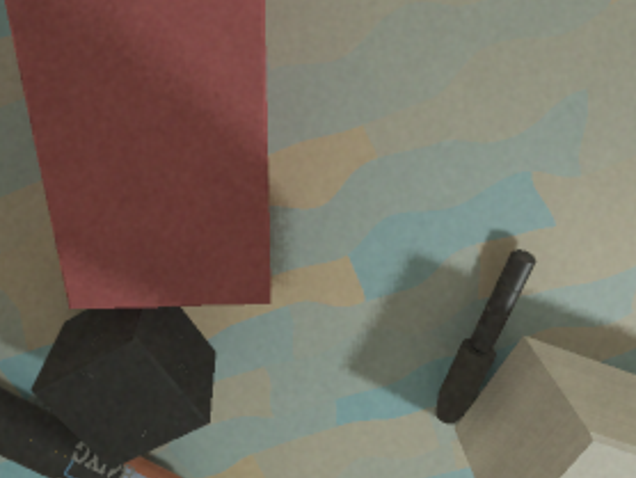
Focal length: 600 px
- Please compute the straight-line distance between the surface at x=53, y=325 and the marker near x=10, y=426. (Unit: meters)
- 0.031 m
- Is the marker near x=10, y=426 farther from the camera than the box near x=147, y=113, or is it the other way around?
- the marker
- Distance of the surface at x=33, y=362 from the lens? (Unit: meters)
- 0.166 m
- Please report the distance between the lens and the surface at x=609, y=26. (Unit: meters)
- 0.143 m
